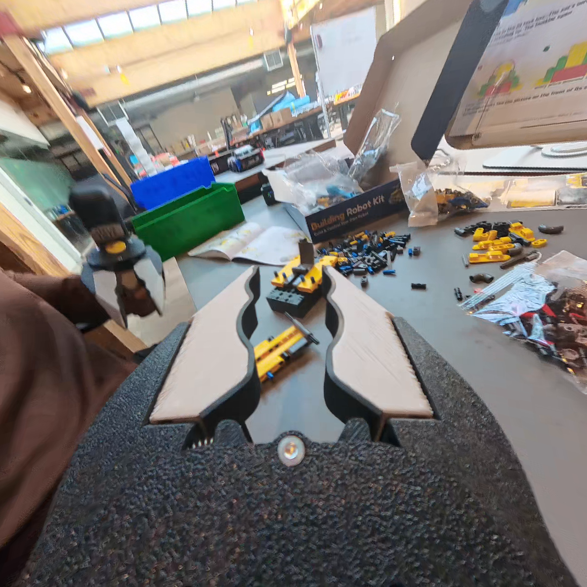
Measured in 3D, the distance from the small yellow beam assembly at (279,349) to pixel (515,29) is twenty-four inches.
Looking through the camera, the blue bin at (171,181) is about thirty-four inches away.
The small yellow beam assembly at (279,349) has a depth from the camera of ten inches.
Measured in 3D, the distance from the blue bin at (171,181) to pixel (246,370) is thirty-nine inches.
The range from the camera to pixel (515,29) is fifteen inches.
